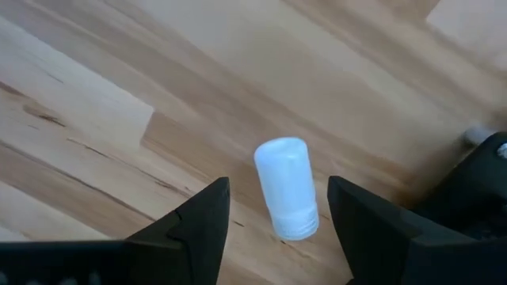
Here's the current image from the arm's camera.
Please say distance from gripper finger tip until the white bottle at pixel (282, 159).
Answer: 46 millimeters
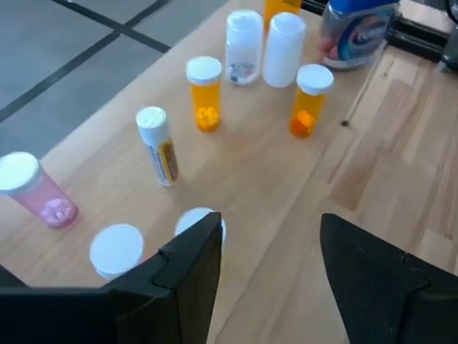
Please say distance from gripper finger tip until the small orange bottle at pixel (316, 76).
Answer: 157 millimeters
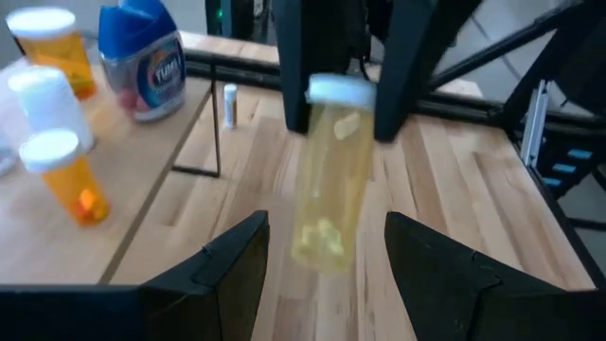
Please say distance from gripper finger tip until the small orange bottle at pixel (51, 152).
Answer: 156 millimeters
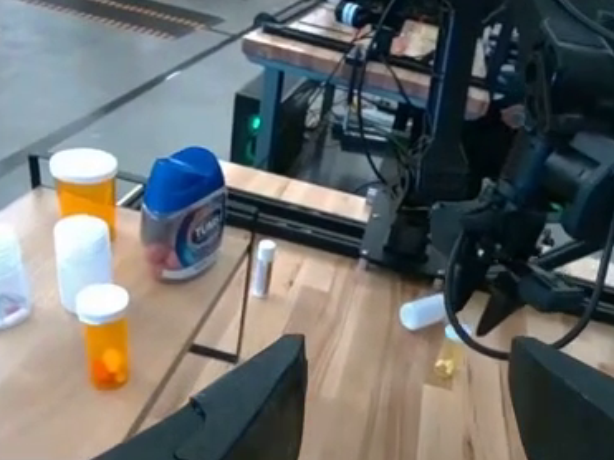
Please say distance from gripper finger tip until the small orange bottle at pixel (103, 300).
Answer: 240 millimeters
